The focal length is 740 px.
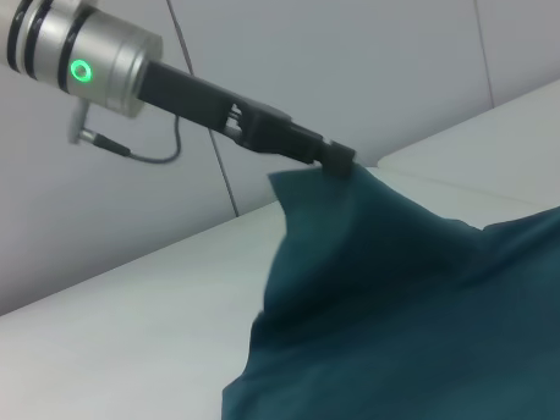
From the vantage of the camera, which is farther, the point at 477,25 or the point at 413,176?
the point at 477,25

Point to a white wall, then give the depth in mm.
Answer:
[360, 14], 913 mm

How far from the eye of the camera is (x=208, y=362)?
566mm

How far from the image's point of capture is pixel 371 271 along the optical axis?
550mm

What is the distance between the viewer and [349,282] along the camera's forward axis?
549 millimetres

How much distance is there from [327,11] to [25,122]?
14.62 inches

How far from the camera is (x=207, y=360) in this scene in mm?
569

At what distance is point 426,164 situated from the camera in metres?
0.865

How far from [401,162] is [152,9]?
338 mm

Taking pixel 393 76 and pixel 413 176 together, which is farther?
pixel 393 76

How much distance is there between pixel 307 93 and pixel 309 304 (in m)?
0.412

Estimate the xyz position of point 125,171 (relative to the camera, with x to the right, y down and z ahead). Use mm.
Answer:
(-175, -43, 837)

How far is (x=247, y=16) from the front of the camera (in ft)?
2.812

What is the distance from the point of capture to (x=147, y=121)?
83.6 centimetres

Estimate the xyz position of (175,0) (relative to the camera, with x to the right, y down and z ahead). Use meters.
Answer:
(-0.114, -0.229, 0.821)

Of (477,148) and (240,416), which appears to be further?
(477,148)

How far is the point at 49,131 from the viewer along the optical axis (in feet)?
2.608

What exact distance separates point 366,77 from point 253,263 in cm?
32.7
